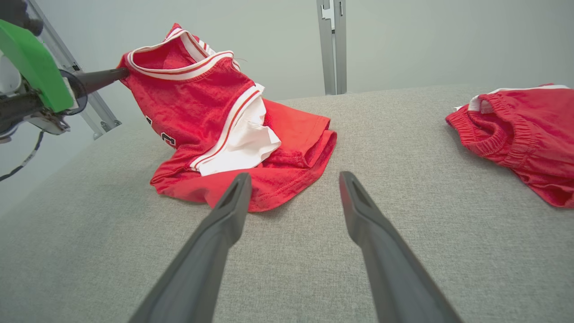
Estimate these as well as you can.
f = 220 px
distant one of pixel (439,172), pixel (391,264): pixel (439,172)
est. distance pixel (106,245) to pixel (323,45) (metres): 0.707
farther from camera (pixel (66,311) vs pixel (363,211)): pixel (66,311)
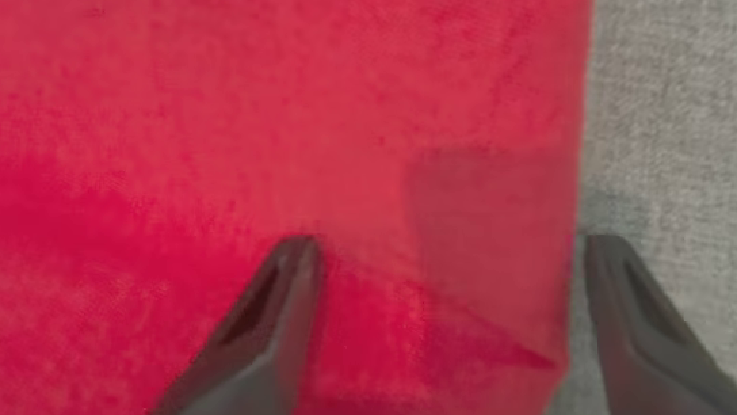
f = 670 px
distant one of pixel (366,345), pixel (694,407): pixel (366,345)
est. distance pixel (606,280) to pixel (366,345) (metres): 0.040
farther from camera (pixel (302,105) vs pixel (606,280)): pixel (302,105)
